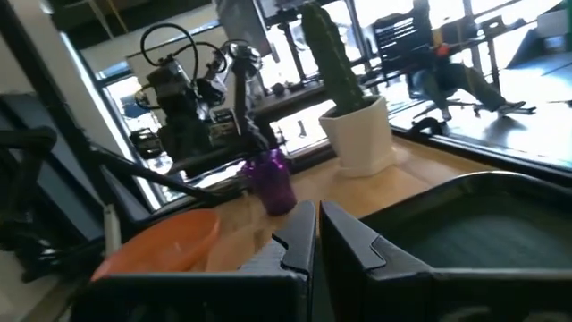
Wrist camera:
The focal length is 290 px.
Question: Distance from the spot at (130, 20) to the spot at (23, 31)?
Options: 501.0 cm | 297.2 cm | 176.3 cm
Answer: 297.2 cm

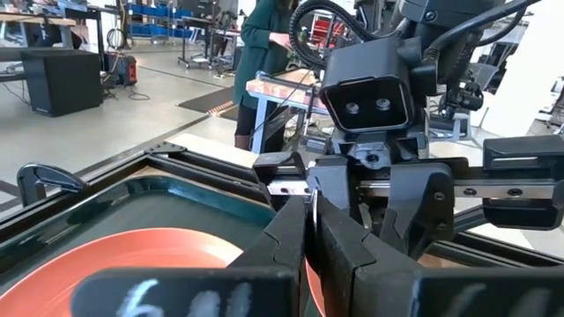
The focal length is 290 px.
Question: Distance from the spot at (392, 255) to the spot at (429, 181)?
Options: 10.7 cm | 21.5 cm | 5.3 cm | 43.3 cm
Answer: 10.7 cm

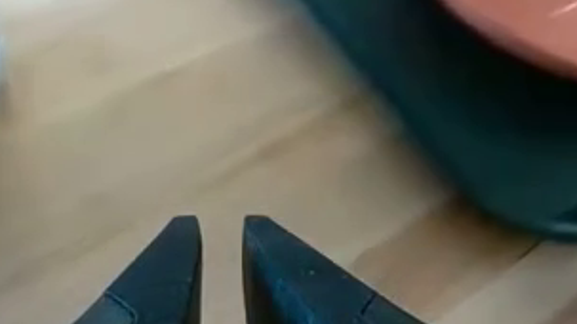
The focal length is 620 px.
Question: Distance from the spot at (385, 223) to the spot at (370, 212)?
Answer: 0.9 cm

